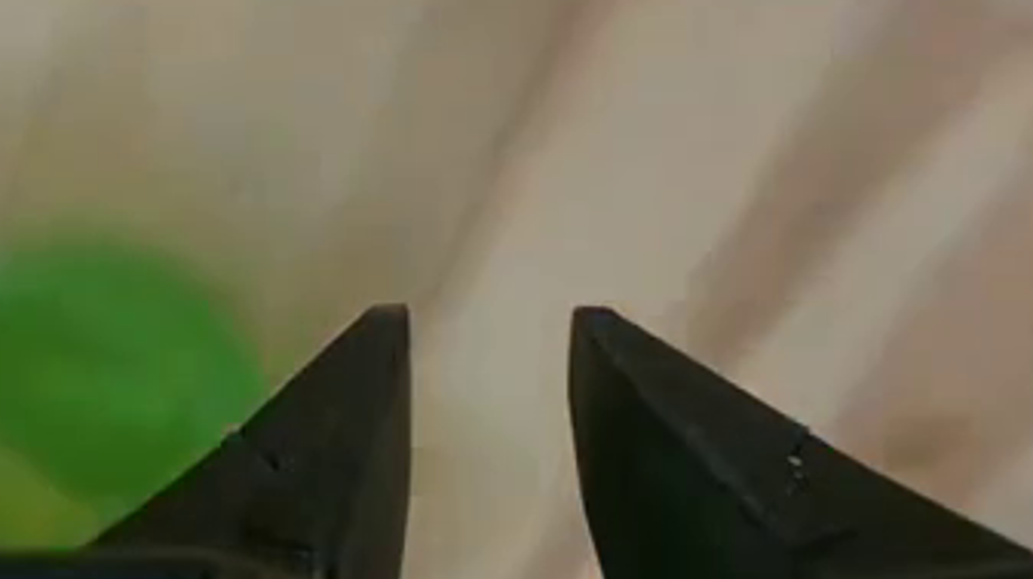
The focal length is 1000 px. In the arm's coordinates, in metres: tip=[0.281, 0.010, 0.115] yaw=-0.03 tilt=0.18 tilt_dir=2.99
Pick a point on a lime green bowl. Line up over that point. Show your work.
Lime green bowl: pixel (29, 384)
Spot straight below the gripper: (545, 76)
Error right in the picture ≈ -0.146 m
Error up in the picture ≈ -0.098 m
Picture right, in the arm's axes = (cos(yaw), sin(yaw)) = (cos(-0.03), sin(-0.03)) = (1.000, -0.030)
Picture up, in the arm's axes = (-sin(yaw), cos(yaw)) = (0.030, 1.000)
Move = error right · picture right + error up · picture up = -0.146 · (1.000, -0.030) + (-0.098) · (0.030, 1.000) = (-0.149, -0.094) m
Target = tip + move = (0.281, 0.010) + (-0.149, -0.094) = (0.132, -0.084) m
Length of the move = √((-0.149)² + (-0.094)²) = 0.176 m
Already lined up (within 0.02 m)? 0.176 ≥ 0.02, so no
